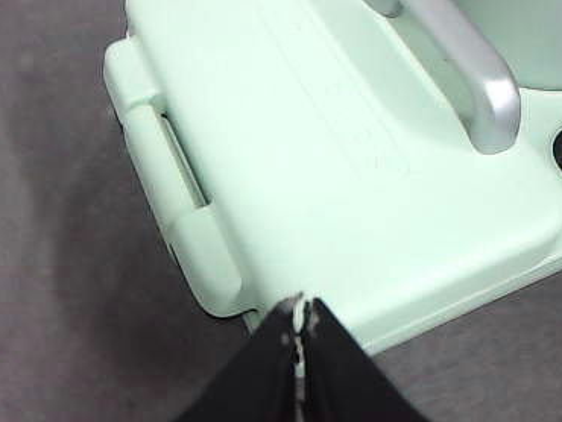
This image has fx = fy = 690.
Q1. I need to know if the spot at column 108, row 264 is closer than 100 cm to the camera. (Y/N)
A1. Y

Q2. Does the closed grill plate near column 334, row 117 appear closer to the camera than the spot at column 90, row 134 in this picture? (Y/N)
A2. Y

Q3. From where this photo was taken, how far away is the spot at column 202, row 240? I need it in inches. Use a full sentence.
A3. From where the picture was taken, the spot at column 202, row 240 is about 13.2 in away.

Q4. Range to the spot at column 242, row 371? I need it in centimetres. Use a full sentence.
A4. The z-distance from the camera to the spot at column 242, row 371 is 9.6 cm.

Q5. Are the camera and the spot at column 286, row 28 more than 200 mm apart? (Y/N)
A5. Y

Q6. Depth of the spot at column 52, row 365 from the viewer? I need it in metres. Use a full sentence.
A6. The estimated depth of the spot at column 52, row 365 from the camera is 0.382 m.

